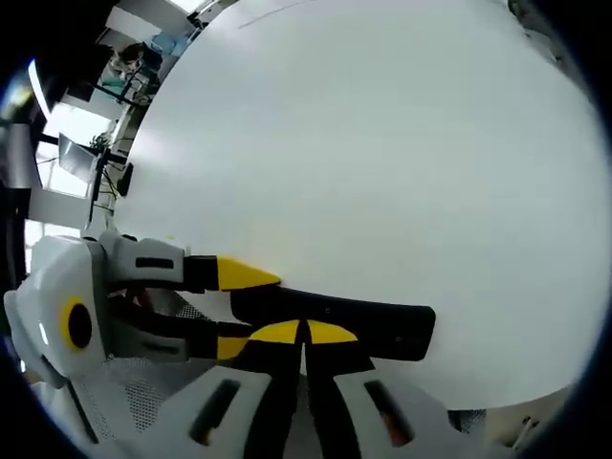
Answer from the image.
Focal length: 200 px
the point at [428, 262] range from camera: 0.108 m.
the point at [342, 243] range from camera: 0.134 m.
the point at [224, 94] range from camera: 0.227 m.
